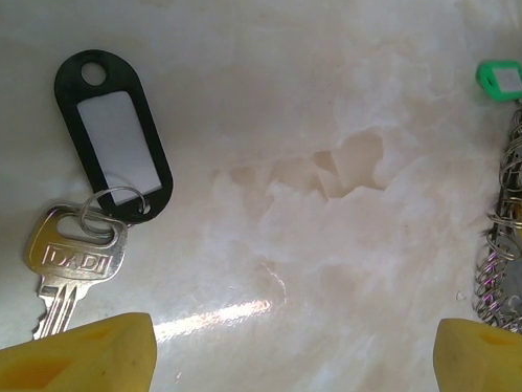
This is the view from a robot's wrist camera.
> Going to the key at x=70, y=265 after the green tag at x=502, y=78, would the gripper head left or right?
left
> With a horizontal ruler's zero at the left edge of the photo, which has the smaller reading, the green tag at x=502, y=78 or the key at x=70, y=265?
the key
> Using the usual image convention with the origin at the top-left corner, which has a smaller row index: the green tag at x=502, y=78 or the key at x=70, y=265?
the green tag
